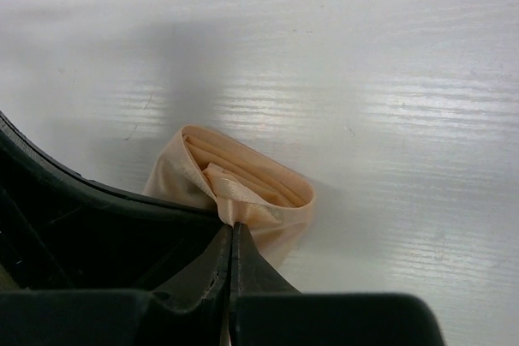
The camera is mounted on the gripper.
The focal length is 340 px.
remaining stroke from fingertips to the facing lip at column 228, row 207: 1.1 cm.
